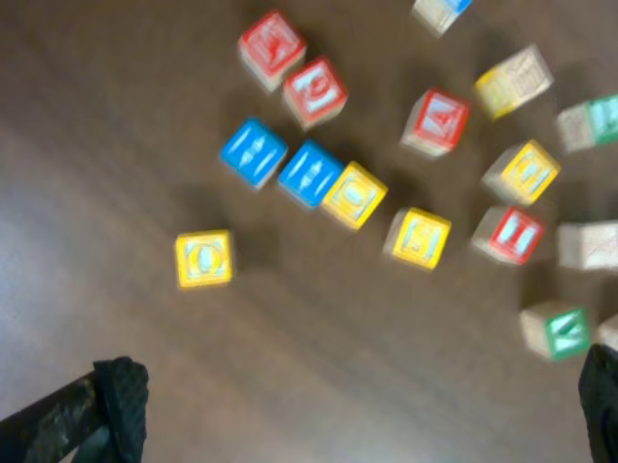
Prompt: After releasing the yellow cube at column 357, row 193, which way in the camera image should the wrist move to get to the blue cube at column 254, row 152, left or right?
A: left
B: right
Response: A

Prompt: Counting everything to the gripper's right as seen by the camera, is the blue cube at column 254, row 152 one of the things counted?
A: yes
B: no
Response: B

